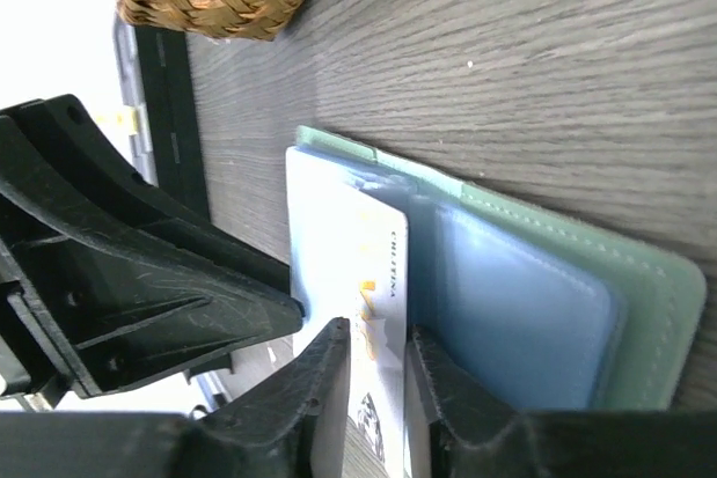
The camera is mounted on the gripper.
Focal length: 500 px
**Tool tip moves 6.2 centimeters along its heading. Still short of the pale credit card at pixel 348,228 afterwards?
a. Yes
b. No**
b

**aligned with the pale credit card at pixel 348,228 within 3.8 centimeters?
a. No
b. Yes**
b

